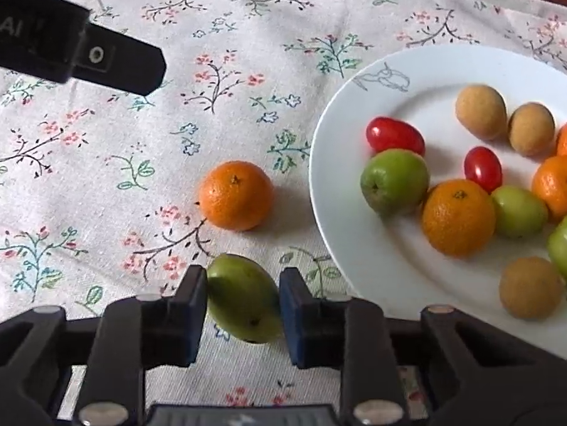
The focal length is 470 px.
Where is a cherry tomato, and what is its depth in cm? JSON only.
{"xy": [384, 132], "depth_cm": 21.9}
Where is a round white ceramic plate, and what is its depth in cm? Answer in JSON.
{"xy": [387, 262], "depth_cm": 18.1}
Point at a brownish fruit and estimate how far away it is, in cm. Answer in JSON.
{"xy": [530, 126], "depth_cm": 20.8}
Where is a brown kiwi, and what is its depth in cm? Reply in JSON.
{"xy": [482, 112], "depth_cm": 21.9}
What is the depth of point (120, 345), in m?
0.08
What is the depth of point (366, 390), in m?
0.06
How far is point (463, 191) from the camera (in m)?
0.18
